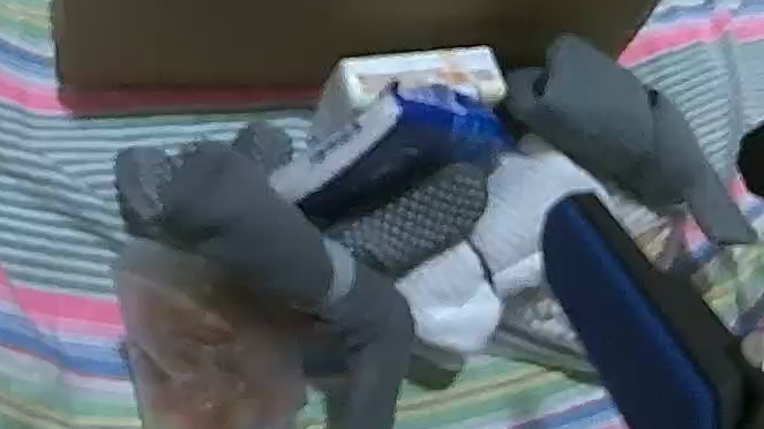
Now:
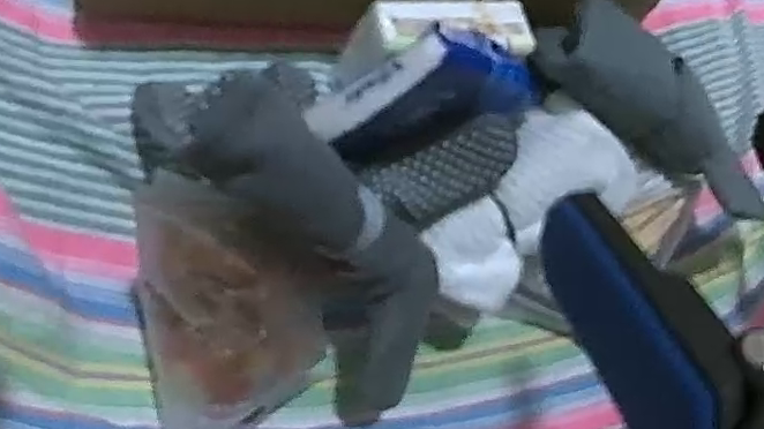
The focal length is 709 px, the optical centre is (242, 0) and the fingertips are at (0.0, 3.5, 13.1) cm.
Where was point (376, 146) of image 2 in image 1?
[345, 202]
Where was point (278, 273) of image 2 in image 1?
[255, 328]
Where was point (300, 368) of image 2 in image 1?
[284, 416]
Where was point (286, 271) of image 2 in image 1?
[263, 326]
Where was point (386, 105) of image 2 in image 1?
[347, 165]
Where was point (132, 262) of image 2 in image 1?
[119, 322]
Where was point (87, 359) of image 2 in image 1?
[82, 413]
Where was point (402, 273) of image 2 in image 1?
[376, 323]
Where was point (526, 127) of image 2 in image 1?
[499, 172]
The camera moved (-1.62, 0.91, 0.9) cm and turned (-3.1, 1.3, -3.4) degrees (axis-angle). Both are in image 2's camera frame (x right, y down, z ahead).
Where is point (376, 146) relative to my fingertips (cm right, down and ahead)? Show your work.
In image 1: (345, 202)
Lens distortion: small
Corrected for the turn = (345, 202) rotated by (3.1, -1.3, 3.4) degrees = (316, 166)
Shift in x = 316 − 376 = -60 px
Pixels from centre = 316 − 242 = 74 px
Depth = (focal length × move right − pixels from centre × move ahead) ÷ shift = (709 × (-1.62) − 74 × 0.9) ÷ (-60) = (-1148.58 − 66.6) ÷ (-60) = -1215.18 ÷ (-60) = 20.3 cm
Right of the camera ≈ 4.0 cm
Down from the camera ≈ 4.3 cm
From the fingertips = (right, down, depth) − fingertips = (4.0, 4.3, 20.3) − (0.0, 3.5, 13.1) = (4.0, 0.8, 7.2) cm
Would the fingertips close on that exact spot? no
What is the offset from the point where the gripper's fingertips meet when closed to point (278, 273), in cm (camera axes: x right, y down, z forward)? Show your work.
In image 1: (255, 328)
Lens distortion: large, but it mostly cancels out here
Corrected for the turn = (255, 328) rotated by (3.1, -1.3, 3.4) degrees = (221, 282)
Shift in x = 221 − 278 = -57 px
Pixels from centre = 221 − 242 = -21 px
Depth = (focal length × move right − pixels from centre × move ahead) ÷ shift = (709 × (-1.62) − (-21) × 0.9) ÷ (-57) = (-1148.58 − (-18.9)) ÷ (-57) = -1129.68 ÷ (-57) = 19.8 cm
Right of the camera ≈ 1.1 cm
Down from the camera ≈ 8.1 cm
From the fingertips = (right, down, depth) − fingertips = (1.1, 8.1, 19.8) − (0.0, 3.5, 13.1) = (1.1, 4.6, 6.7) cm
Would the fingertips close on that exact spot? no
